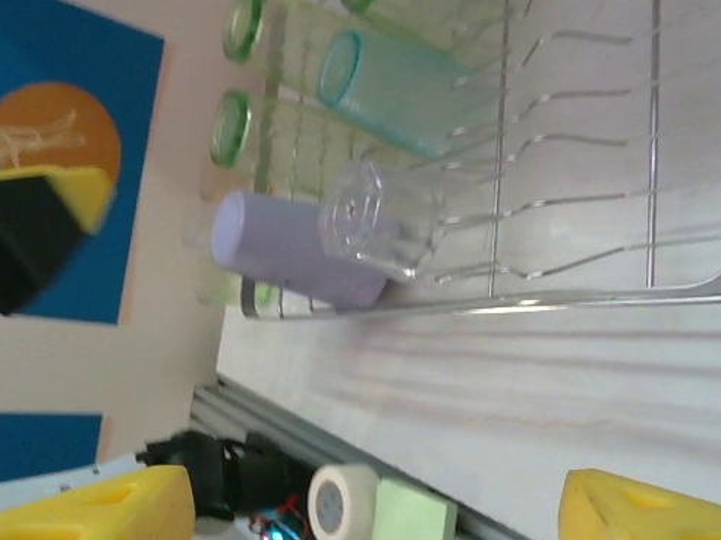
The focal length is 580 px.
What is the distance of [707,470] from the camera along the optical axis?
0.278 meters

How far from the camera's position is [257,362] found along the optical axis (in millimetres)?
715

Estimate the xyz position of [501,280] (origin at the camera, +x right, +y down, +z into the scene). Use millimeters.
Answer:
(101, 8, 409)

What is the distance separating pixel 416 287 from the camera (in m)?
0.483

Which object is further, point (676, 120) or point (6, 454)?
point (6, 454)

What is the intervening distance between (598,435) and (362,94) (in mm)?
263

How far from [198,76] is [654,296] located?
29.14 inches

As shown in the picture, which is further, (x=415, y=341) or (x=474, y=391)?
(x=415, y=341)

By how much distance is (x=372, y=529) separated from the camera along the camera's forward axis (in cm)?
46.0

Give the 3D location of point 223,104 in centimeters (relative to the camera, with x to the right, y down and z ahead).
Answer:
(-10.8, -13.1, 46.0)

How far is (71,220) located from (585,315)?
29.4 centimetres

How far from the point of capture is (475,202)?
440 millimetres

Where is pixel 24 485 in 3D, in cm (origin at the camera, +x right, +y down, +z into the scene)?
(-28.7, 18.4, 48.6)

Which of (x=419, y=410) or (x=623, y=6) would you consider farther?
(x=419, y=410)

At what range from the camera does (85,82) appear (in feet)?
2.528

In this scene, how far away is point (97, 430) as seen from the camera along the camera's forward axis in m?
0.788

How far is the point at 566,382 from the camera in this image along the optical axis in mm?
351

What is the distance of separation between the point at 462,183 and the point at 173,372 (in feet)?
1.876

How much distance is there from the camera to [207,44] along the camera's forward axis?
33.97 inches

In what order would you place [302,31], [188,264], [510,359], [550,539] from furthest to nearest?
[188,264]
[302,31]
[510,359]
[550,539]

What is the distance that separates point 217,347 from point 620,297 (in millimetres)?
678

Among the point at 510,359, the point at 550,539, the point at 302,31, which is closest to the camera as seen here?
the point at 550,539

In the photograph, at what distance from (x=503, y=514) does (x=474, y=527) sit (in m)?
0.034
